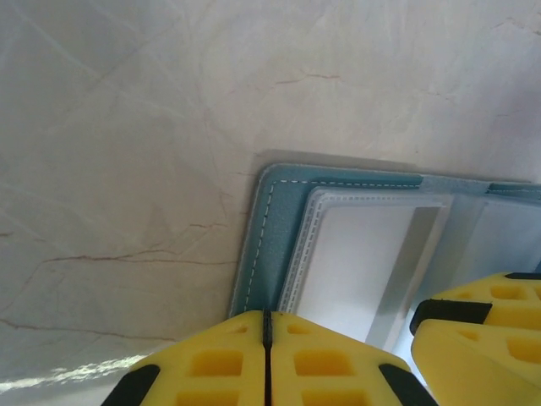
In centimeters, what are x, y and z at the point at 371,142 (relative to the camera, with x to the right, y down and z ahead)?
(2.9, -1.7, 9.2)

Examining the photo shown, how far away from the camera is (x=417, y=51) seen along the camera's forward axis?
0.284 ft

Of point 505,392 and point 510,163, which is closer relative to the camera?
point 505,392

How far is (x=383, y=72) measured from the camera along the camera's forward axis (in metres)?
0.084

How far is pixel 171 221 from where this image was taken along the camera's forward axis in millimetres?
72

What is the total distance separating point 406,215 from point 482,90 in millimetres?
48

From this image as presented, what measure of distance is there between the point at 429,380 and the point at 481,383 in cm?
1.8

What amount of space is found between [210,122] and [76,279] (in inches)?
1.65

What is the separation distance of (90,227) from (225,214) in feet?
0.093

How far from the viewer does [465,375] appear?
9.1 cm

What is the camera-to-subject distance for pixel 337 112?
3.23 inches

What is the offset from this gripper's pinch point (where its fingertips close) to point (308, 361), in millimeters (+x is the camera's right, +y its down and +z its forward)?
(8, -2, -23)

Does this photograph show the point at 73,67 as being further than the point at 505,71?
No

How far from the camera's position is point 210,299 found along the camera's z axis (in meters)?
0.087

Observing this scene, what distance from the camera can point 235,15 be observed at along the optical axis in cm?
6.1

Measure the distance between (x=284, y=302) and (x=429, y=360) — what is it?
0.051 metres

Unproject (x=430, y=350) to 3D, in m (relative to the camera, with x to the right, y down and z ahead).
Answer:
(0.051, 0.046, 0.102)

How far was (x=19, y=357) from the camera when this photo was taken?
2.67 inches

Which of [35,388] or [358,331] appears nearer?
[35,388]

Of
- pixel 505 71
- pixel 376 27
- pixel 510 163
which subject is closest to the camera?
pixel 376 27

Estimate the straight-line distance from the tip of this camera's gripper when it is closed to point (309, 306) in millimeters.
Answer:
16

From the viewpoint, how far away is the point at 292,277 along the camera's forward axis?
0.305ft

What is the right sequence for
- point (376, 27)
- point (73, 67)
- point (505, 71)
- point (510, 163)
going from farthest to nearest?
point (510, 163)
point (505, 71)
point (376, 27)
point (73, 67)

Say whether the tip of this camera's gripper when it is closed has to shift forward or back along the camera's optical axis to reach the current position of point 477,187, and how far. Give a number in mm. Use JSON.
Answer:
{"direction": "forward", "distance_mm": 37}

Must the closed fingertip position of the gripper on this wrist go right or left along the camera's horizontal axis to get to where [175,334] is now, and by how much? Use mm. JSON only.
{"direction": "left", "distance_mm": 24}

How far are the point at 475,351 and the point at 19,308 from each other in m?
0.109

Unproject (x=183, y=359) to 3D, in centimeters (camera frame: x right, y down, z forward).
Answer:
(-1.6, 3.1, 6.5)
